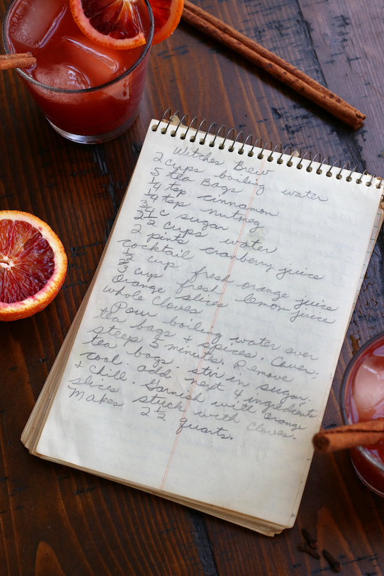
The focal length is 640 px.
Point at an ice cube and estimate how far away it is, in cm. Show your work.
Position in the image: (91, 59)
Endpoints: (62, 42), (114, 73)
Span in pixels = √((114 - 62)² + (73 - 42)²) = 61 px
Physical span ≈ 3.7 cm
Depth = focal length · physical span / span in pixels = 640 · 3.7 / 61 = 38.8 cm
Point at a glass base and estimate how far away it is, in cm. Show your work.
Position in the image: (96, 136)
Endpoints: (58, 133), (131, 125)
Span in pixels = √((131 - 58)² + (133 - 125)²) = 73 px
Physical span ≈ 5.0 cm
Depth = focal length · physical span / span in pixels = 640 · 5.0 / 73 = 43.8 cm
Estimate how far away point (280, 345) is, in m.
0.408
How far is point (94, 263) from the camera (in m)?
0.426
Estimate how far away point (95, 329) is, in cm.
41.1
